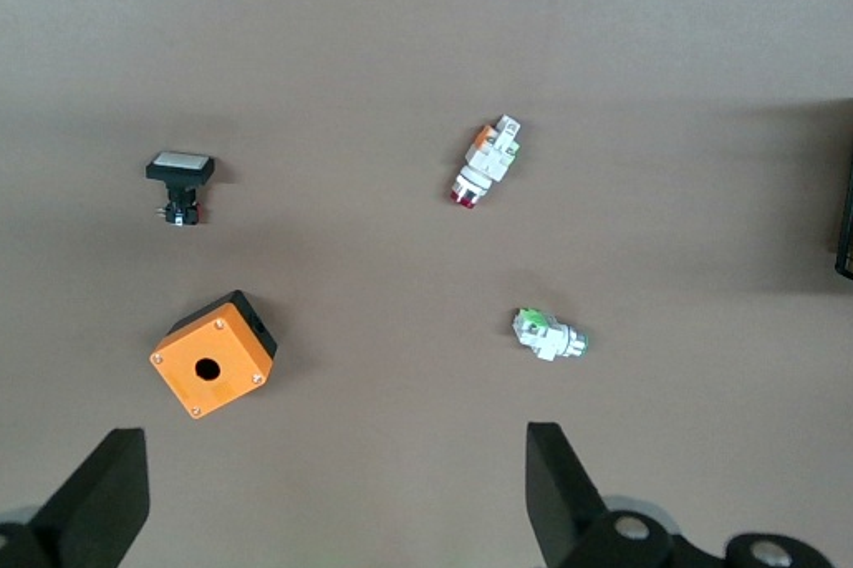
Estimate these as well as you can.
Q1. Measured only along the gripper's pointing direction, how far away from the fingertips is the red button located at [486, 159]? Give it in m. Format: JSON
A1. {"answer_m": 0.373}

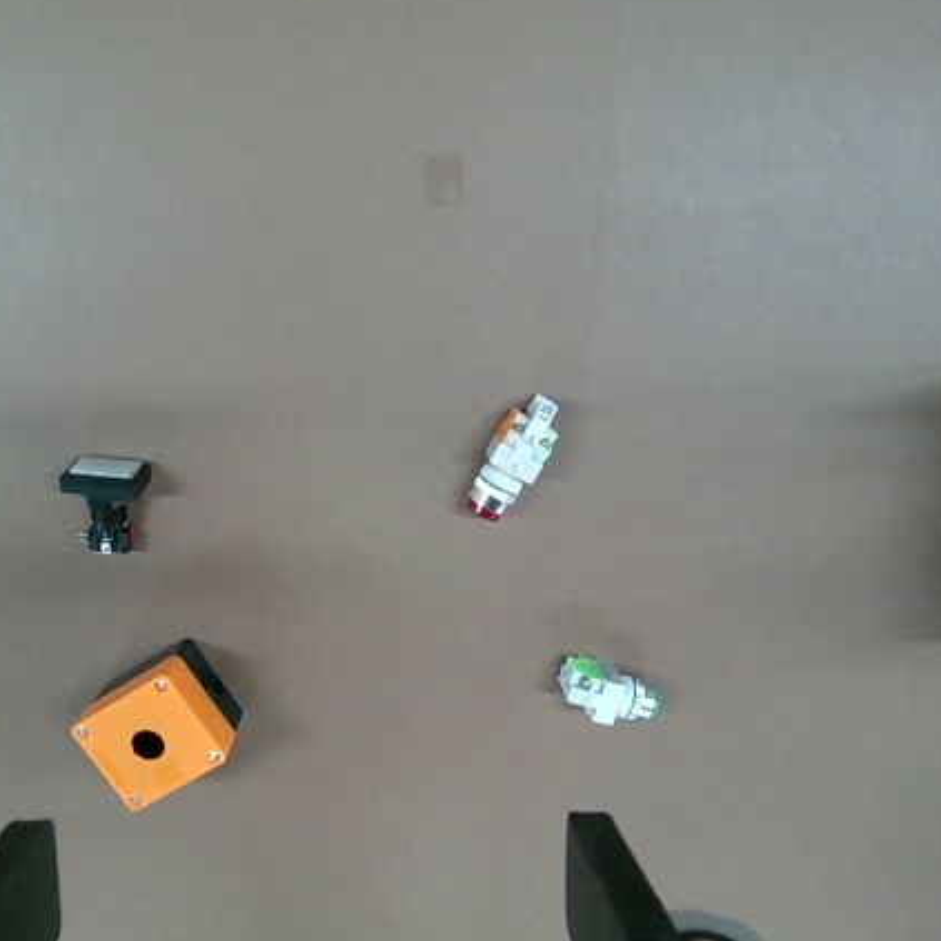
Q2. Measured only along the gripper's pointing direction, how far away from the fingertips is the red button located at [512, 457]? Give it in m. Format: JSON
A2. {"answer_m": 0.370}

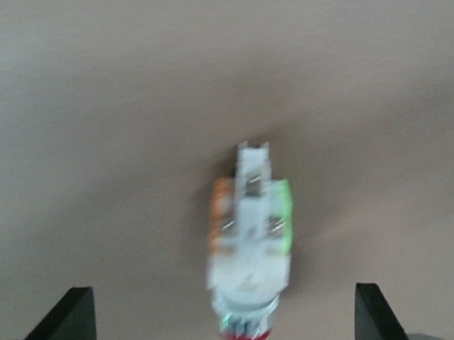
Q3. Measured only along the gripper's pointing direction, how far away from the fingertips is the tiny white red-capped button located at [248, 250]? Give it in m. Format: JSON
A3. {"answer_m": 0.007}

